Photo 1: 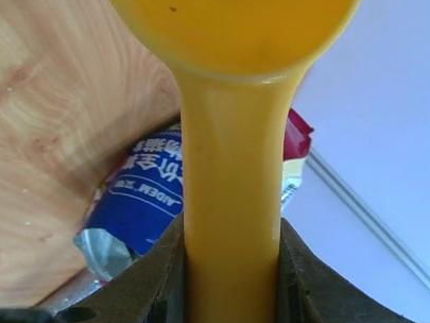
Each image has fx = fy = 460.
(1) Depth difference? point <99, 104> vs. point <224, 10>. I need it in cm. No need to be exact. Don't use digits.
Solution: twenty-six centimetres
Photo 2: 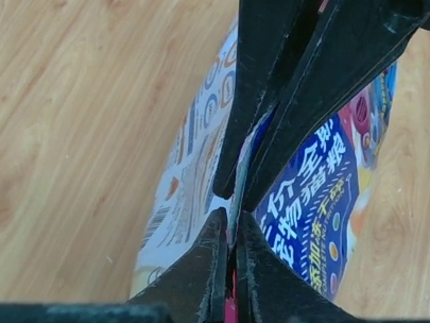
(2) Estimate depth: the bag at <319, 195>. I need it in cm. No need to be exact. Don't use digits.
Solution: twenty-four centimetres
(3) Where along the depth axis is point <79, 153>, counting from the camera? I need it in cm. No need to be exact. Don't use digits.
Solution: fifty centimetres
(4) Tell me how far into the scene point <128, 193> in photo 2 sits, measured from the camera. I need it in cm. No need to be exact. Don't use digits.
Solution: forty-seven centimetres
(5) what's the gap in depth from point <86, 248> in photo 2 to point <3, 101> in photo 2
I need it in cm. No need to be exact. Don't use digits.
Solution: nine centimetres
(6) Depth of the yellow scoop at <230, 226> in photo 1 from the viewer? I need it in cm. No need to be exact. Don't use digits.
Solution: eleven centimetres
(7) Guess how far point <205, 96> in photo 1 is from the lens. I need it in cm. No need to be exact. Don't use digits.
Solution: ten centimetres
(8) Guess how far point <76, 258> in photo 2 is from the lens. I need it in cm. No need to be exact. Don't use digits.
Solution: forty-four centimetres
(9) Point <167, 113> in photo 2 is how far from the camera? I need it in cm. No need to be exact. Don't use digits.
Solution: fifty-one centimetres
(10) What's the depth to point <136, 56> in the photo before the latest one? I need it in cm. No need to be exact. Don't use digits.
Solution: thirty-three centimetres
